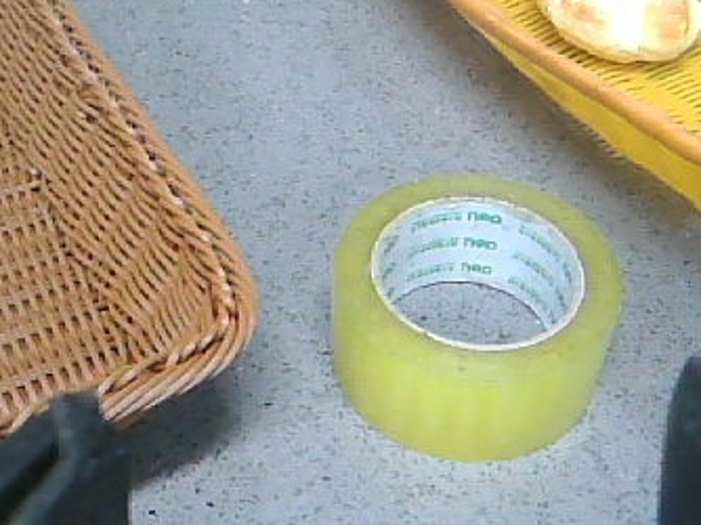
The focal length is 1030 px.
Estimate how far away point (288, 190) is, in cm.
48.8
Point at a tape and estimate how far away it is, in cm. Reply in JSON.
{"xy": [452, 397], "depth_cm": 36.3}
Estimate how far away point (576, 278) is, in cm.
40.0
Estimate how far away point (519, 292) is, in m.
0.45
